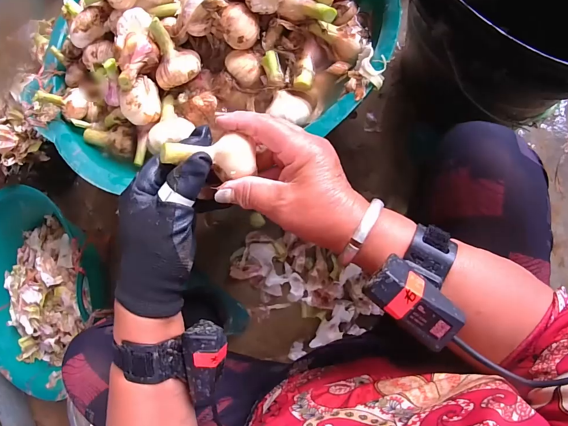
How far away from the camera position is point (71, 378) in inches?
13.17

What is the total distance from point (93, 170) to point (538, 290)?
19.80 inches

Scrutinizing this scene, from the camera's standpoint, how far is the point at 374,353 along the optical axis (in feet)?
1.076

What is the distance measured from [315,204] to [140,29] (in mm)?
353

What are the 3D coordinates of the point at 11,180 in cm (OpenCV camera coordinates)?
(-91.4, -9.9, 92.8)

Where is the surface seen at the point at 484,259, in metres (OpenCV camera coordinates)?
(0.150, 0.037, 0.234)

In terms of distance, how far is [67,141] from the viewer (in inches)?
17.34

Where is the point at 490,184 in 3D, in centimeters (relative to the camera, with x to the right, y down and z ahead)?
(17.0, -2.2, 25.5)

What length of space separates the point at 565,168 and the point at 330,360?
0.710 m

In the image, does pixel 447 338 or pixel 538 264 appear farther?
pixel 538 264

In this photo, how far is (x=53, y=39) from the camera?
47.6 centimetres

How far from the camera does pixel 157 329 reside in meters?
0.264

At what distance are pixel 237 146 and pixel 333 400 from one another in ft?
0.705

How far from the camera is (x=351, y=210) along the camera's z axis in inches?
9.84

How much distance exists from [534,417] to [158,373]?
275 millimetres

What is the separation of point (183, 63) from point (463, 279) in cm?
39.0

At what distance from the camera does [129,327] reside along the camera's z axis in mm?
257

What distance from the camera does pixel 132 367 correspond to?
25.1 centimetres

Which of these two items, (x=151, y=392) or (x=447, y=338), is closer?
(x=447, y=338)

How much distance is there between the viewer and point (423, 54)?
1.572 feet
